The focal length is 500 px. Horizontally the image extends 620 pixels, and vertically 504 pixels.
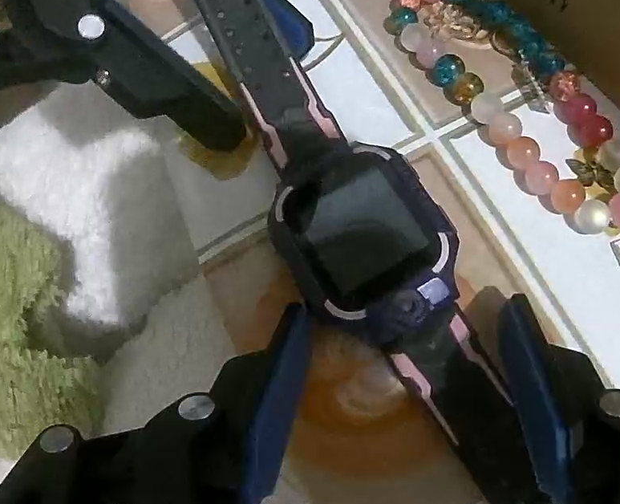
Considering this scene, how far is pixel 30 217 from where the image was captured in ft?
0.658

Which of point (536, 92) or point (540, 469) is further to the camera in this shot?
point (536, 92)

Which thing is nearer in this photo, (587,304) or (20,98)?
(587,304)

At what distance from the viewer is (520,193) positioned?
5.13 inches

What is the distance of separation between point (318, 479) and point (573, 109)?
0.427ft

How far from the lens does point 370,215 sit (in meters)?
0.122

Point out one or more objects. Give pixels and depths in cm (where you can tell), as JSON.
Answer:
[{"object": "multicoloured bead bracelet", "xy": [512, 112]}, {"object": "dark blue smartwatch", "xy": [364, 237], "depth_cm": 12.1}]

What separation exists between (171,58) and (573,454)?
121 mm

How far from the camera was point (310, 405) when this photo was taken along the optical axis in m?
0.126

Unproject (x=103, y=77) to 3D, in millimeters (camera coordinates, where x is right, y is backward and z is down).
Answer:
(-52, -108, -40)

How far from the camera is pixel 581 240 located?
123mm

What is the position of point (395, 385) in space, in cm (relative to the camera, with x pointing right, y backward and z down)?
(2.1, -12.3, 3.5)

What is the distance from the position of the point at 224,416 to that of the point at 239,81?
9.1cm

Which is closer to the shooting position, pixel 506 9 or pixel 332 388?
pixel 332 388

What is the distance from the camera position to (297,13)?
0.159 m

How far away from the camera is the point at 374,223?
0.121m

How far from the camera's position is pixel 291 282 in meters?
0.138

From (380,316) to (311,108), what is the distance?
61 millimetres
